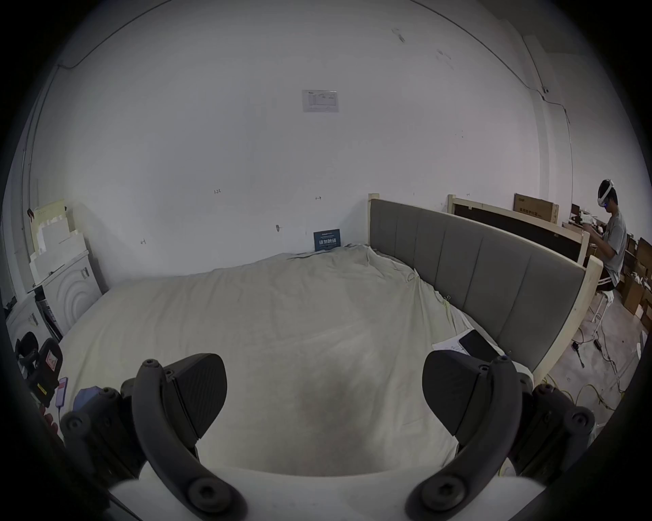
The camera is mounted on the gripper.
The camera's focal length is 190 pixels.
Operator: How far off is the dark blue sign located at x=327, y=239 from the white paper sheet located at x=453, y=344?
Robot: Approximately 99.0 cm.
